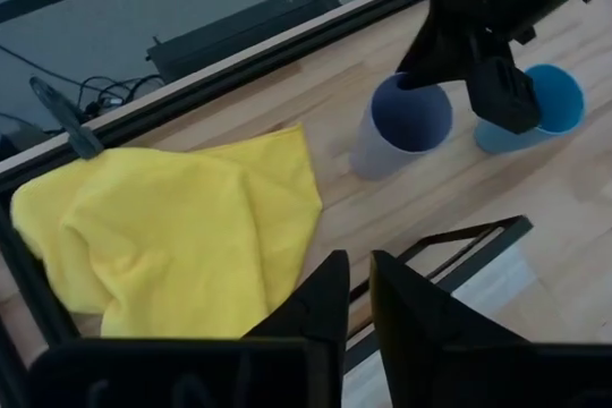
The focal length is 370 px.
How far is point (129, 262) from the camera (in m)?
0.36
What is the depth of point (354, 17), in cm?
46.2
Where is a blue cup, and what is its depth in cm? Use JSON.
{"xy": [559, 92], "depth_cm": 39.7}
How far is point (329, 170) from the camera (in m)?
0.44
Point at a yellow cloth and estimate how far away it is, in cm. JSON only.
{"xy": [167, 232], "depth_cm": 38.7}
